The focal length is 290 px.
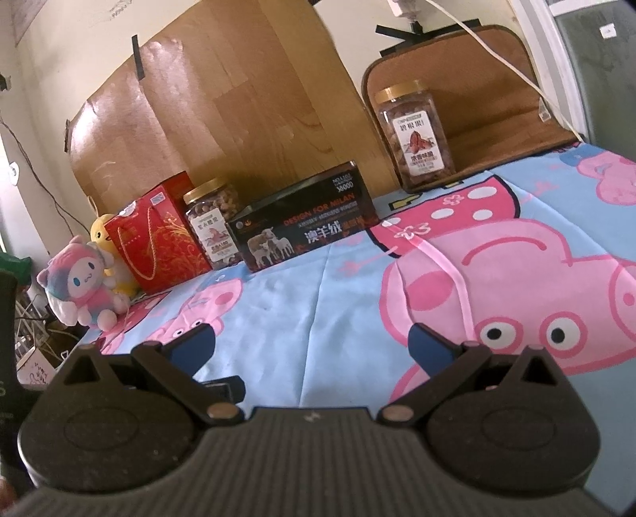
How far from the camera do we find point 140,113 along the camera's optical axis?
54.6cm

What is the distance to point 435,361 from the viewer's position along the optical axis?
0.331ft

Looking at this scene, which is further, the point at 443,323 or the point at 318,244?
the point at 318,244

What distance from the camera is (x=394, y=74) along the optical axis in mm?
445

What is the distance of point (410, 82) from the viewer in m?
0.379

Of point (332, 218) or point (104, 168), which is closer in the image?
point (332, 218)

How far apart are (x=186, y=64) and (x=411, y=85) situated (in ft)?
1.464

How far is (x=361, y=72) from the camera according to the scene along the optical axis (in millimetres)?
467

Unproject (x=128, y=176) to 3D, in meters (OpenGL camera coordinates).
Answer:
(-0.452, 0.195, -0.622)

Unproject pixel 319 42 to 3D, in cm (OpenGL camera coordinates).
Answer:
(1.9, 39.3, -44.6)

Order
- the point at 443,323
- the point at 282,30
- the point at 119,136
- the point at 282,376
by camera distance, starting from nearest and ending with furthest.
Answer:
1. the point at 443,323
2. the point at 282,376
3. the point at 282,30
4. the point at 119,136

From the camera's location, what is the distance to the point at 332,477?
39mm

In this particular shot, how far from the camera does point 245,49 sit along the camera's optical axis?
0.462 metres

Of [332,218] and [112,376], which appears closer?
[112,376]

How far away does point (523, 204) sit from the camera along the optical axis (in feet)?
0.809

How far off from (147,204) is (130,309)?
0.235 metres

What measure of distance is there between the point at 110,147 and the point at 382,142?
646mm

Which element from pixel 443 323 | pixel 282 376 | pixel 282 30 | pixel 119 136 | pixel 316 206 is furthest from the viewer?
pixel 119 136

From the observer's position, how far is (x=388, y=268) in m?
0.271

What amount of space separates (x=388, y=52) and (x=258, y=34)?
247 mm

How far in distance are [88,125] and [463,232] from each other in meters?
0.858

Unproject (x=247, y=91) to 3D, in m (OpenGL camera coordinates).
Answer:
(-0.122, 0.317, -0.506)

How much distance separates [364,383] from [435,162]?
1.191 feet
